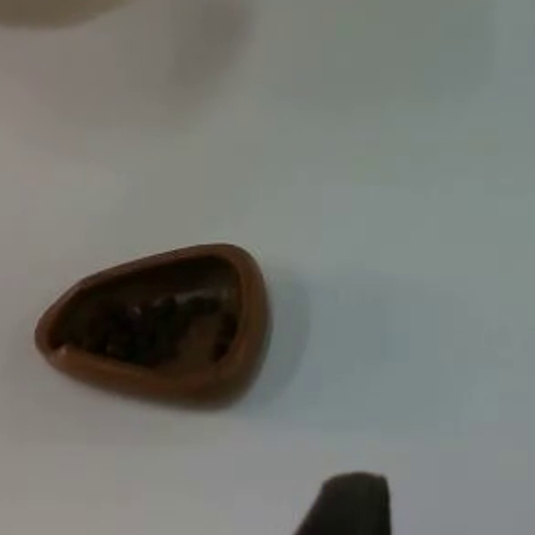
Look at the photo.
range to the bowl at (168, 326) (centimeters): 47.6
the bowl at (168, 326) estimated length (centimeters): 9.5
